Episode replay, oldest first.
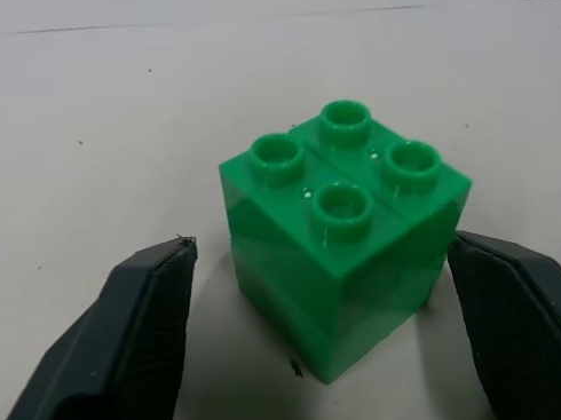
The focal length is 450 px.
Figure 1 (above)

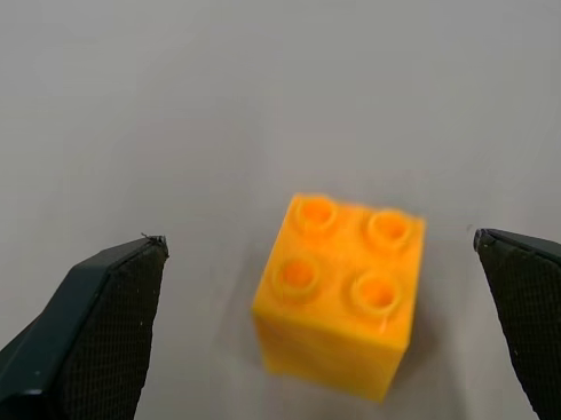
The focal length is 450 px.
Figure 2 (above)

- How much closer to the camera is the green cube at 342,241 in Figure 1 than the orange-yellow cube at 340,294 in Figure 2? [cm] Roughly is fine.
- 3 cm
